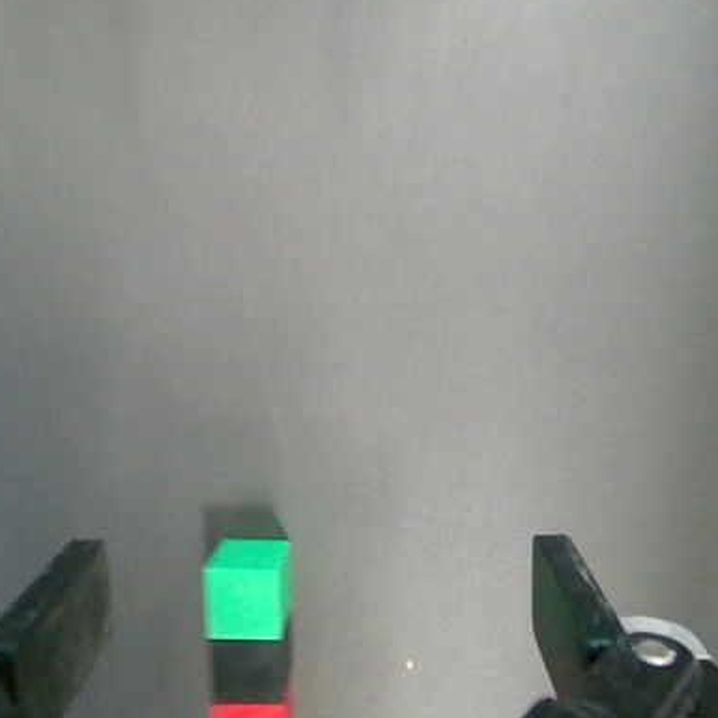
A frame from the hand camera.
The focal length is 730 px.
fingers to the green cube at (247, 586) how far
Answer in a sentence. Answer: The green cube at (247, 586) lies roughly 187 millimeters from the fingertips.
